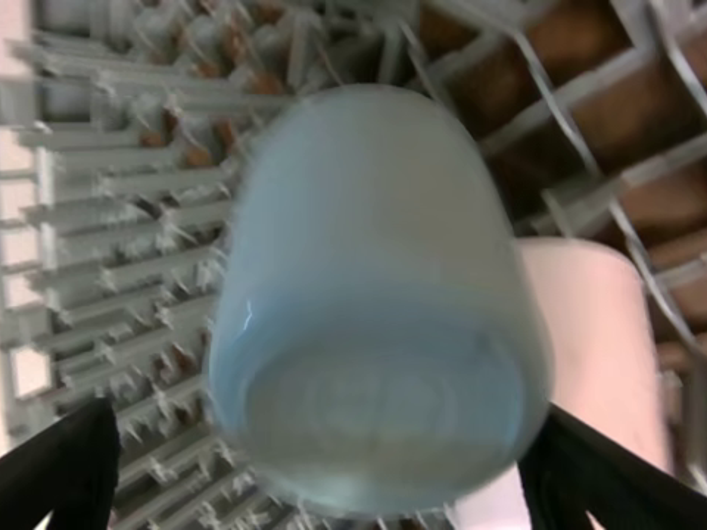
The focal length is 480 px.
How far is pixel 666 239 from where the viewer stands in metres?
0.191

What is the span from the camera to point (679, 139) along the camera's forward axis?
7.16 inches

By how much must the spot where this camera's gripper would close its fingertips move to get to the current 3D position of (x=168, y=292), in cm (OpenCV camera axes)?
(-13.5, -1.3, 26.4)

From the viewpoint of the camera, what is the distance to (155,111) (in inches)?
12.41

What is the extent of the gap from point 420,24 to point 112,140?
0.233 metres

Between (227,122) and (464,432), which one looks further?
(227,122)

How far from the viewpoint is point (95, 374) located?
44.6cm

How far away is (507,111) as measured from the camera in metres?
0.210

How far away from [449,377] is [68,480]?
0.064m

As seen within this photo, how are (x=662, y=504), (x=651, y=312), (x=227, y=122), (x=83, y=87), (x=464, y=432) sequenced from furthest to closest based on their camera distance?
(x=83, y=87) > (x=227, y=122) > (x=651, y=312) > (x=464, y=432) > (x=662, y=504)

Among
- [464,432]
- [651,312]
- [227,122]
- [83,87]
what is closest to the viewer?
[464,432]

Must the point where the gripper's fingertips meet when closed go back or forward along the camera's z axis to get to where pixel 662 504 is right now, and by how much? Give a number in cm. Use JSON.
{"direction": "back", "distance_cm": 3.4}

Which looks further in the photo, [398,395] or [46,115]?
[46,115]

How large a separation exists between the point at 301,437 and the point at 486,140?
17.2 centimetres

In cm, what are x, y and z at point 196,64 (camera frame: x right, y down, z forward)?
(-9.5, -12.2, 28.3)

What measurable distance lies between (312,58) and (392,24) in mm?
48

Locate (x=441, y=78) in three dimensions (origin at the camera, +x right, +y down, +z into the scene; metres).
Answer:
(0.038, -0.082, 0.212)

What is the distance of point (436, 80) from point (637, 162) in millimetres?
87

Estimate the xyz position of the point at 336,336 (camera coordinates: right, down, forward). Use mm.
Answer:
(-3, 11, 75)

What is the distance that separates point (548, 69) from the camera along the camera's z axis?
19.6 centimetres

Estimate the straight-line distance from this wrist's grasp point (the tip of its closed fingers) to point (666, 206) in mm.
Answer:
166

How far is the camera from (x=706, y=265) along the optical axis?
0.181 m

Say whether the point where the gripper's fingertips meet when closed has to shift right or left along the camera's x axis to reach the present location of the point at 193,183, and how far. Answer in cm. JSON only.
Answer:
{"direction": "left", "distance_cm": 9.7}

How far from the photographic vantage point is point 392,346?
0.076 meters

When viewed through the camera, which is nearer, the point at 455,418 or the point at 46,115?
the point at 455,418

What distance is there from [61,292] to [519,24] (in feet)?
1.180

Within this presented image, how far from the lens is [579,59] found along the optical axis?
0.626ft
